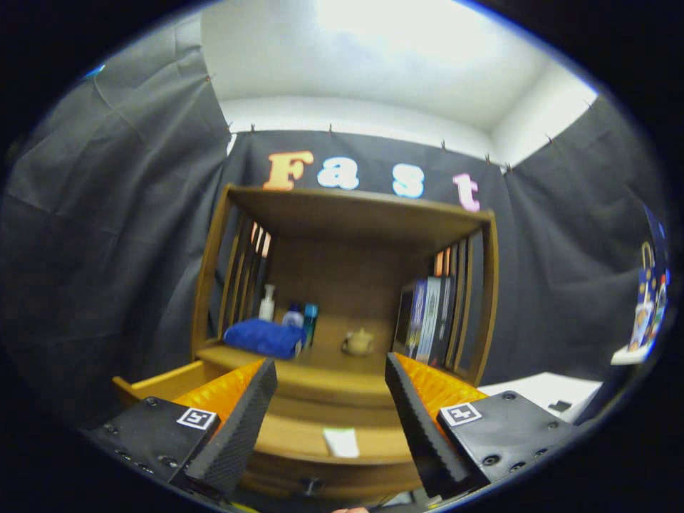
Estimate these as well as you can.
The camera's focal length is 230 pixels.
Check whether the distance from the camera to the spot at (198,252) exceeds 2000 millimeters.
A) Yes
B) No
B
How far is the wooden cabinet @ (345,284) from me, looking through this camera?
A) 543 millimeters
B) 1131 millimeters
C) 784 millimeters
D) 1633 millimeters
C
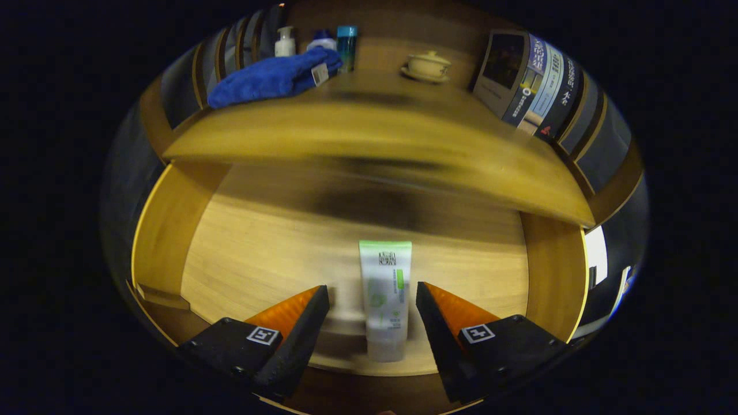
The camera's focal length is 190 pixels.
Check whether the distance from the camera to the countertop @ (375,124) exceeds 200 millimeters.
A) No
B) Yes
A
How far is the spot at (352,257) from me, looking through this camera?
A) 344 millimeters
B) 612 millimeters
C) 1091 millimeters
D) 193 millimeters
D
